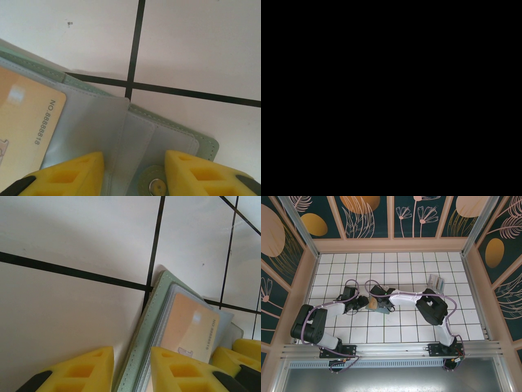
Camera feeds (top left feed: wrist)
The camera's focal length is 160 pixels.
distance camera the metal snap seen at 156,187 9.2cm
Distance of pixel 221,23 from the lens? 9.5cm
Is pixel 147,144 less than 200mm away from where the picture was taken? yes
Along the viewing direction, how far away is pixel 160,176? 9.2cm
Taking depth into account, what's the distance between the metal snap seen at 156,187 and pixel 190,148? 3.0cm
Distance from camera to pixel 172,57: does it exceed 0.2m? no
